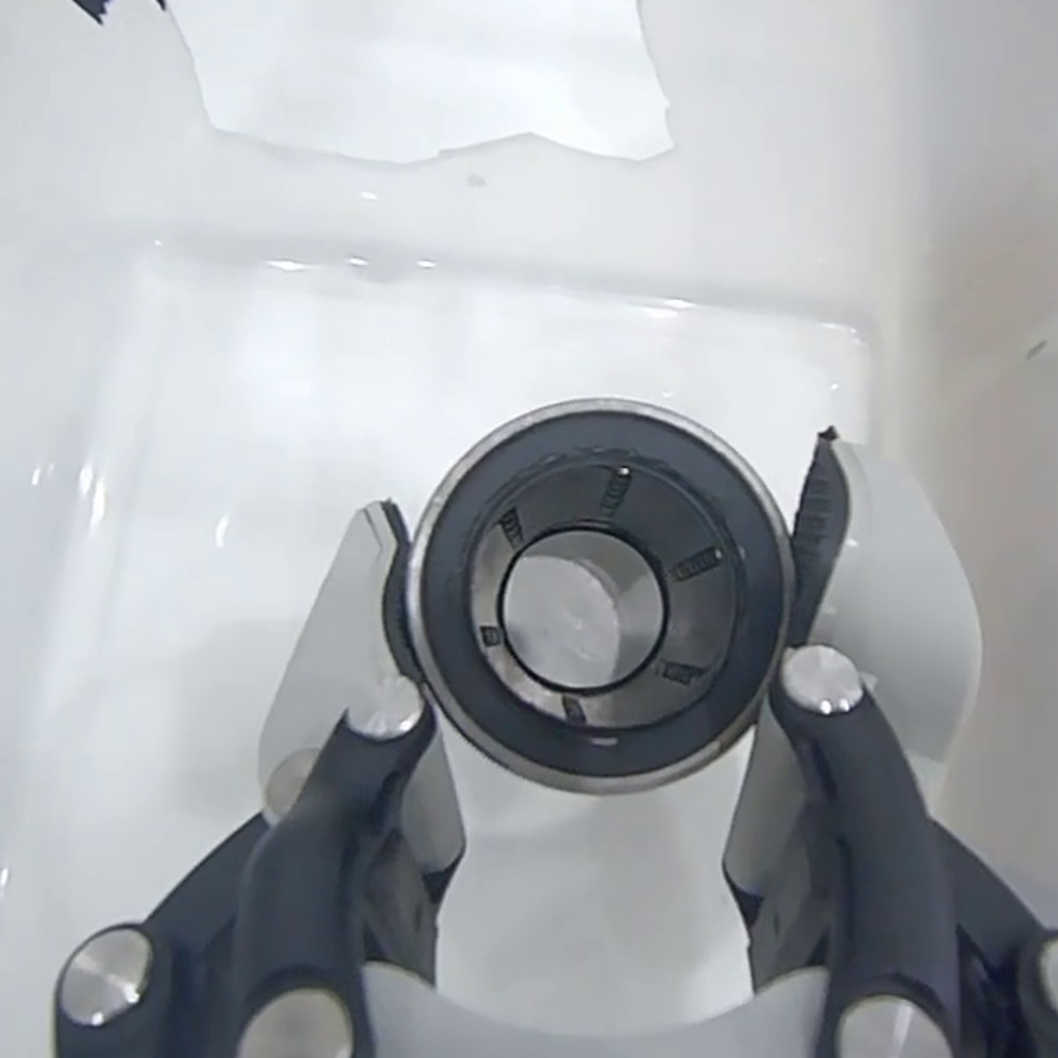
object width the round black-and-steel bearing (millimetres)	49
